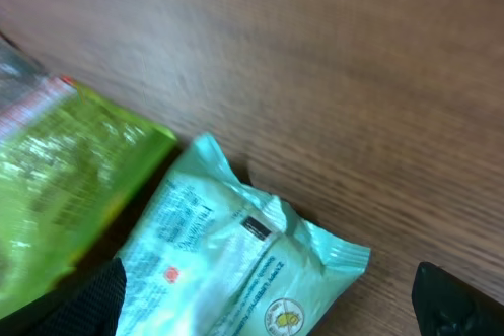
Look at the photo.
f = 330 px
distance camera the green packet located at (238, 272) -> 10.7 cm
